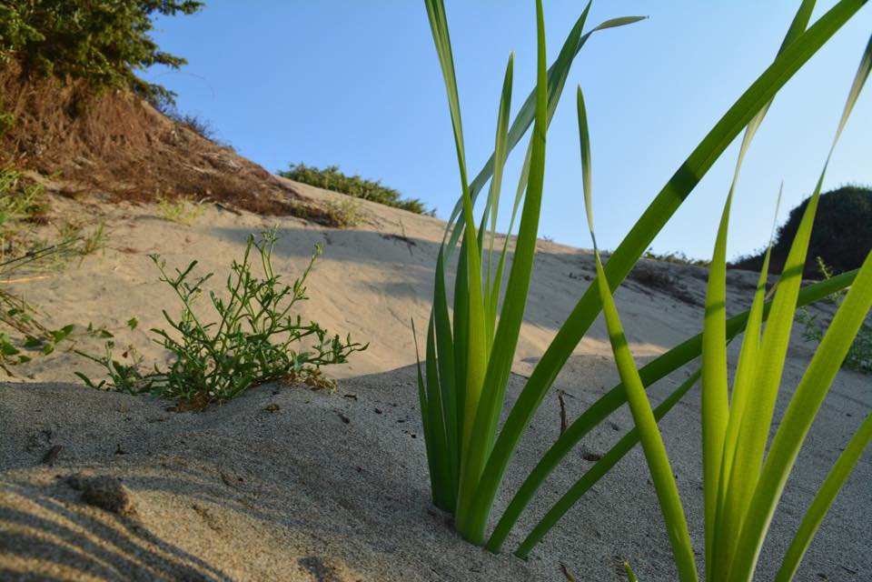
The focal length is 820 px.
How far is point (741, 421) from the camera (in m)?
0.584
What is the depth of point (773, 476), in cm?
56.6
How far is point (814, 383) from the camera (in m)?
0.563
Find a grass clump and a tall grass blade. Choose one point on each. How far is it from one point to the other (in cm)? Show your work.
Grass clump: at (232, 337), depth ≈ 108.3 cm
Tall grass blade: at (496, 199), depth ≈ 74.0 cm
Difference across the image ≈ 35.4 cm
Depth difference = 108.3 − 74.0 = 34.3 cm
Distance = √(difference across the image² + depth difference²) = √(35.4² + 34.3²) = 49.3 cm
